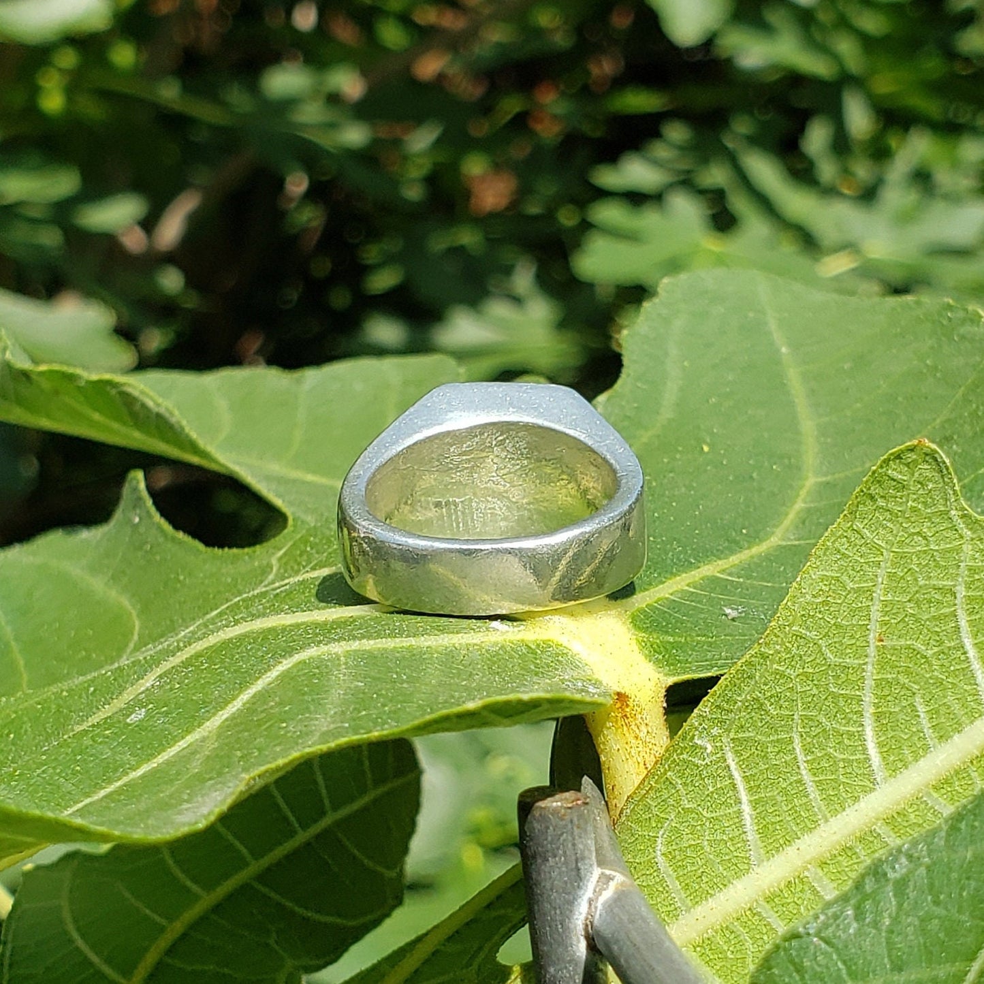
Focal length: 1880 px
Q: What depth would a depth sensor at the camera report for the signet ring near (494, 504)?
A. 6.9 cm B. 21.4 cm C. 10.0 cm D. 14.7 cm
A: D.
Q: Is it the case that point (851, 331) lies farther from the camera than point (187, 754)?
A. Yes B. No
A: A.
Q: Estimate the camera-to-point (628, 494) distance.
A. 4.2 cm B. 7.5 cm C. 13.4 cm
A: C.
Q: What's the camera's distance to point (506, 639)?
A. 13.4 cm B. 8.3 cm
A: A.
